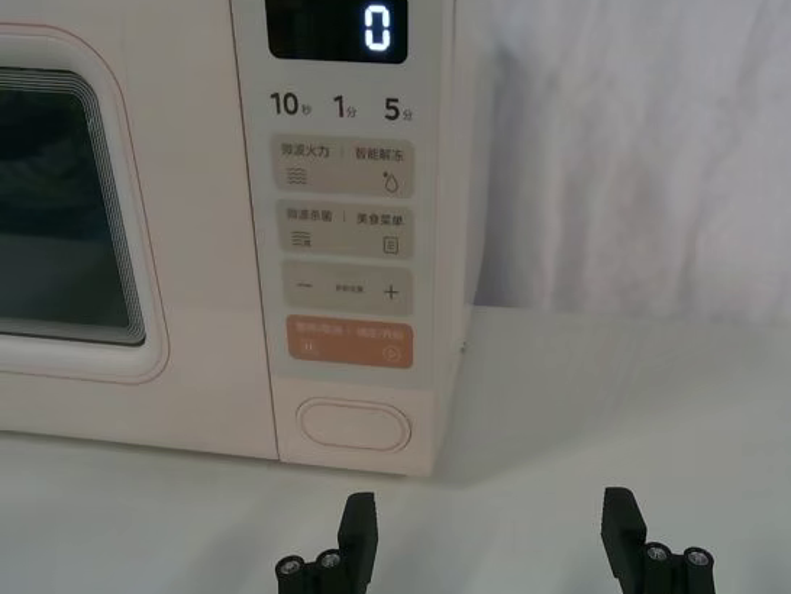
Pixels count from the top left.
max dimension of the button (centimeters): 5.6
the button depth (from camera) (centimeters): 28.0
